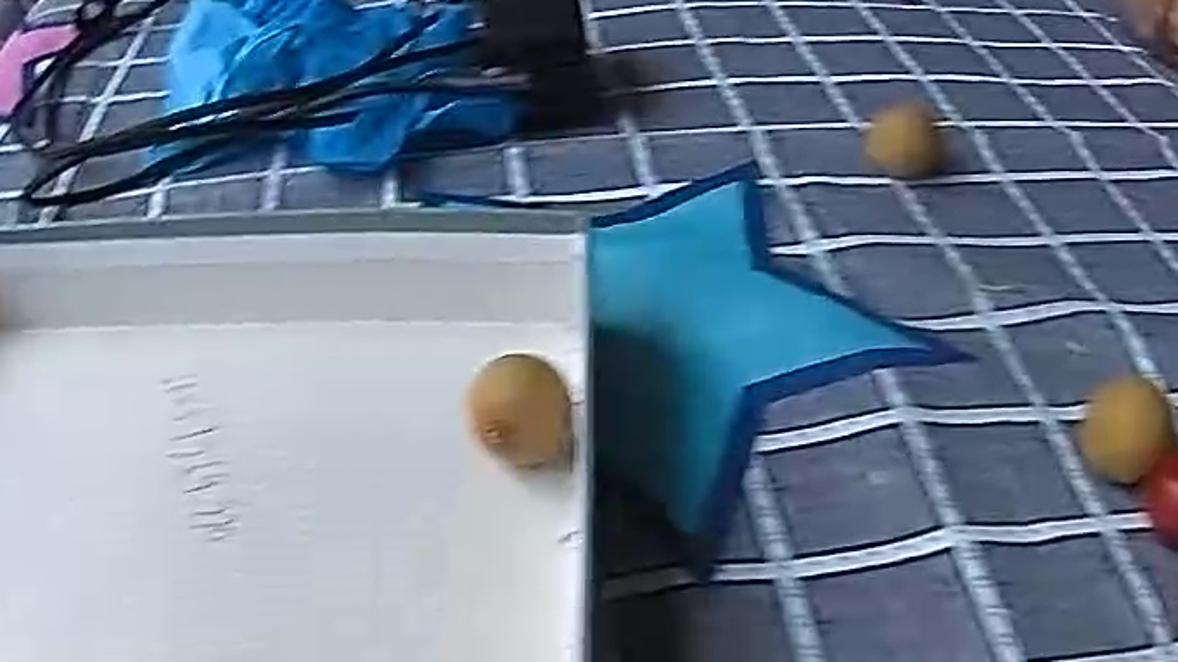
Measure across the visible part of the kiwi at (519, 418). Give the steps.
Actual span ≈ 2.5 cm
Opposite edges: (519, 355), (519, 467)
Span in pixels = 467 - 355 = 112 px
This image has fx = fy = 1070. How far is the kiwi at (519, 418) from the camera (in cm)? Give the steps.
Distance from the camera = focal length × actual span / span in pixels = 1070 × 2.5 / 112 = 23.9 cm
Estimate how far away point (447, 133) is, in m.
0.358
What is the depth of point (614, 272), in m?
0.306
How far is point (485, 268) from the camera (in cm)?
27.9
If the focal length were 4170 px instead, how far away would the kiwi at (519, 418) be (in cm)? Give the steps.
Distance from the camera = focal length × actual span / span in pixels = 4170 × 2.5 / 112 = 93.1 cm
